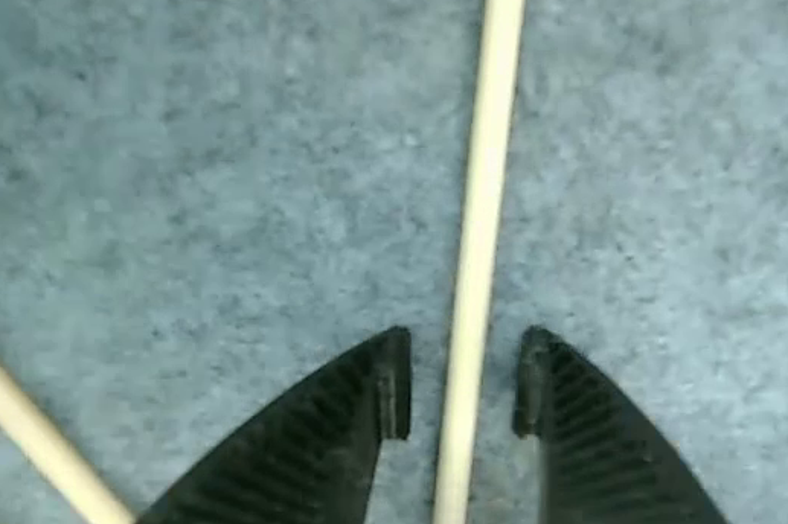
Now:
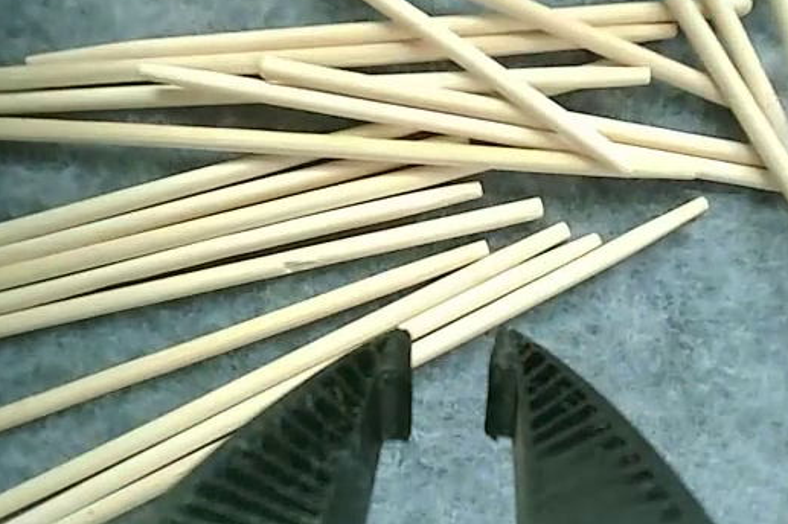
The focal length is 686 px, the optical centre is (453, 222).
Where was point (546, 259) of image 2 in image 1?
out of view
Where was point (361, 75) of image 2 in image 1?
out of view
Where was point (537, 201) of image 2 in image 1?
out of view
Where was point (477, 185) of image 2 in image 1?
out of view
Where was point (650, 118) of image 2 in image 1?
out of view
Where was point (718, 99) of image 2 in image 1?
out of view
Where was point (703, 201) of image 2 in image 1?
out of view
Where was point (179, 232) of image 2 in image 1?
out of view
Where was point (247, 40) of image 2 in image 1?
out of view
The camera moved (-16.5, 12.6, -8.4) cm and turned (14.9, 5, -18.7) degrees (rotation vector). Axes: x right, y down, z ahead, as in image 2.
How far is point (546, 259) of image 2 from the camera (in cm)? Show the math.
Match in image 1: out of view, so can't triangulate
Depth by eye ≈ 18.1 cm
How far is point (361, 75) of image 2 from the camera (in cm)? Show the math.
Match in image 1: out of view, so can't triangulate
Depth by eye ≈ 17.7 cm
